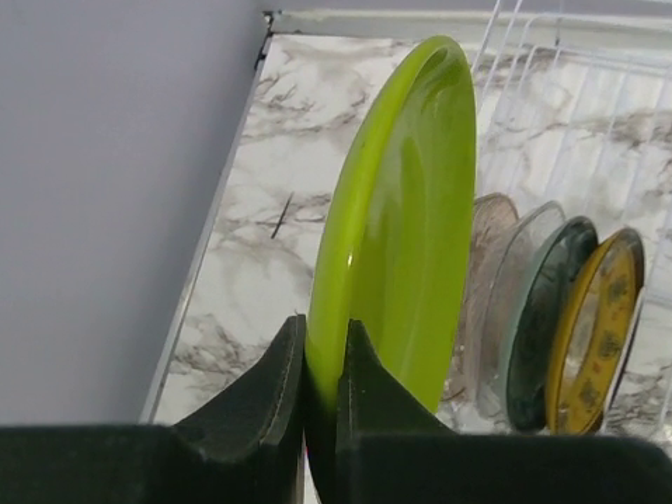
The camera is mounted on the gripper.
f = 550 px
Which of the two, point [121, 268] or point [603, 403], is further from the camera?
point [121, 268]
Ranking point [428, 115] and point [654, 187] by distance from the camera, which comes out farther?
point [654, 187]
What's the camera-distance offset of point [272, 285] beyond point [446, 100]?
about 327 mm
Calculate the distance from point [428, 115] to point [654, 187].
about 333 mm
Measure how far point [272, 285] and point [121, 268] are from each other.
about 137 mm
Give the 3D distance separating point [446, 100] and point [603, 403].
about 294 mm
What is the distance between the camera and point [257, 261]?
about 532 mm
